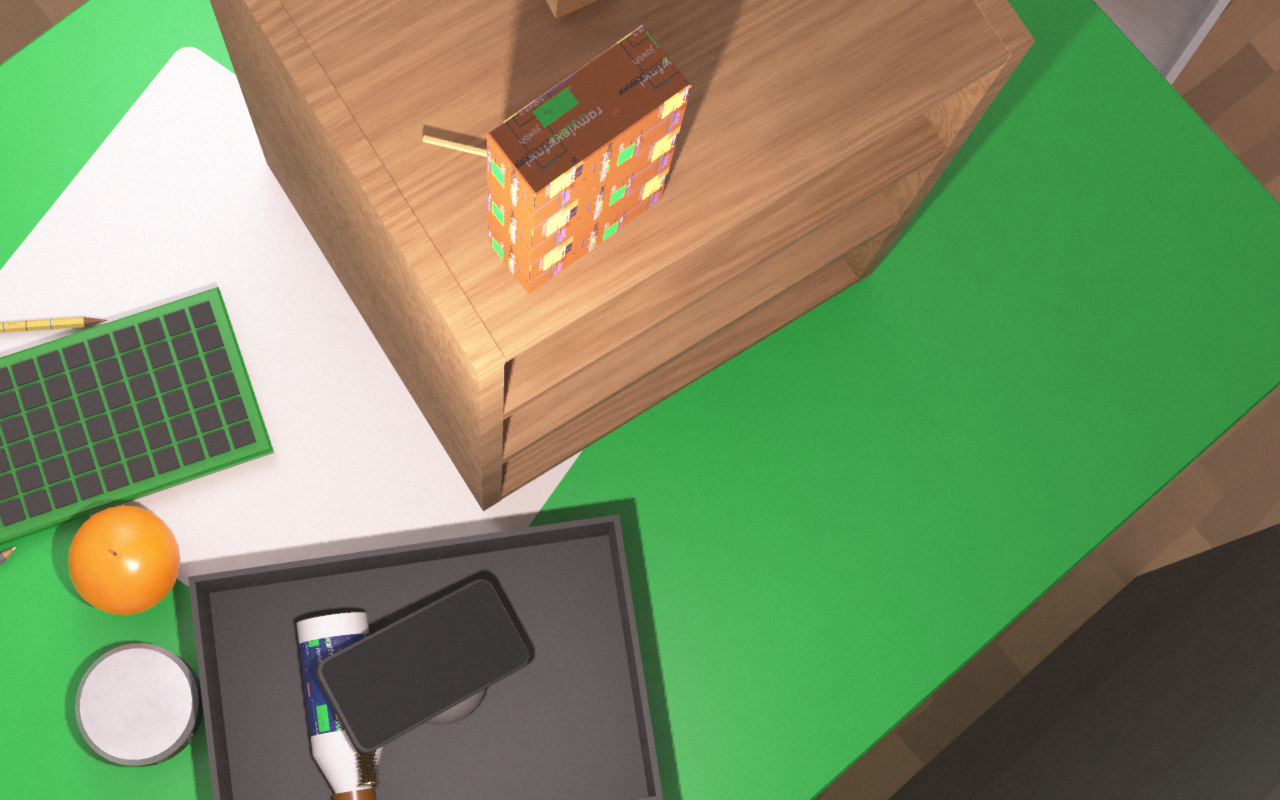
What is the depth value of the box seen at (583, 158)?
About 0.88 m

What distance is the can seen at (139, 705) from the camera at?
About 1.43 m

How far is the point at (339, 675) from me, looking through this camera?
About 1.37 m

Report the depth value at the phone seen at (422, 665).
About 1.40 m

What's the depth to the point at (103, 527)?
About 1.42 m

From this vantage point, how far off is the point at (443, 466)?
About 1.52 m

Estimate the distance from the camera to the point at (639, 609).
About 1.50 m

